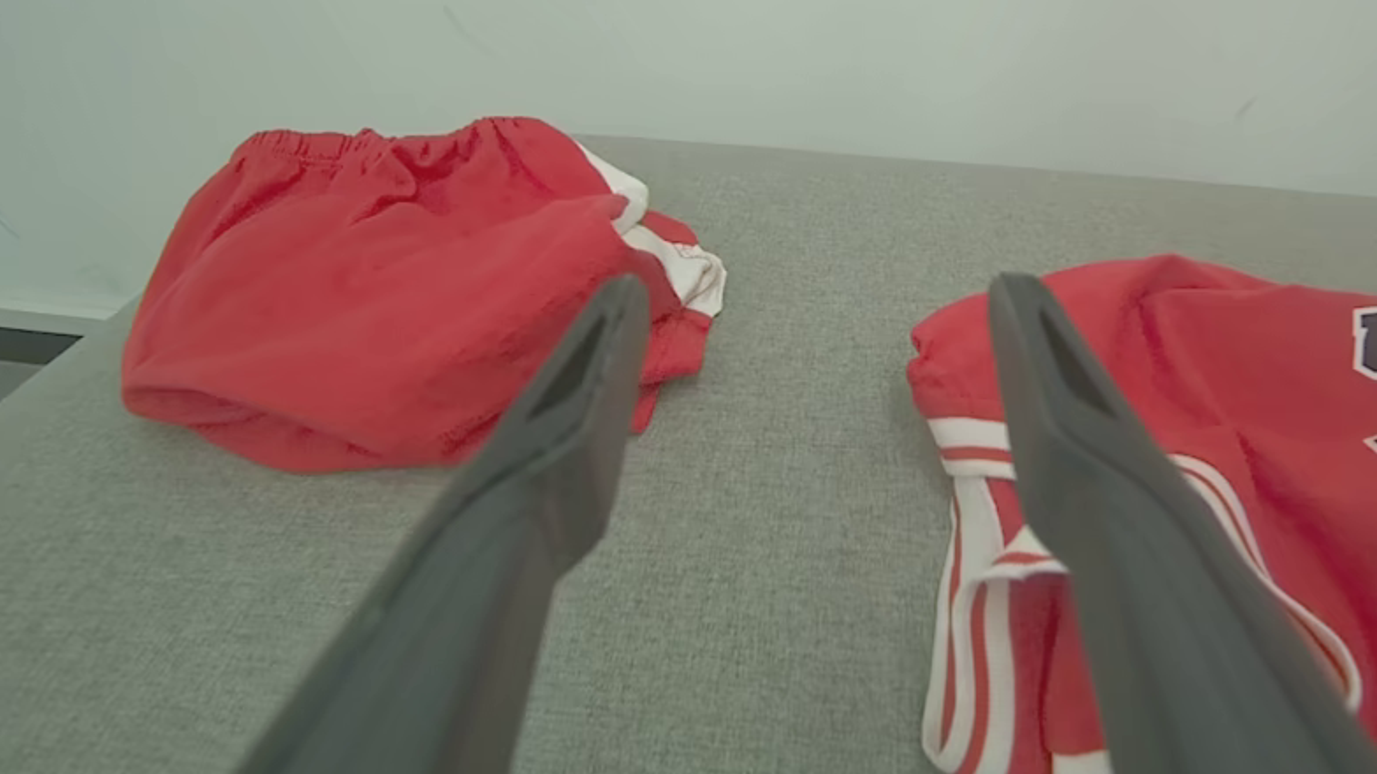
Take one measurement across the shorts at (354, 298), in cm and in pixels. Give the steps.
Actual size: about 21.3 cm
Edges: (136, 312), (724, 275)
Size in pixels = sqrt((724 - 136)^2 + (312 - 275)^2) = 589 px
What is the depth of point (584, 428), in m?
0.083
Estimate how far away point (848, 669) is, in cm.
20.8
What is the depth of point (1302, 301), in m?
0.250
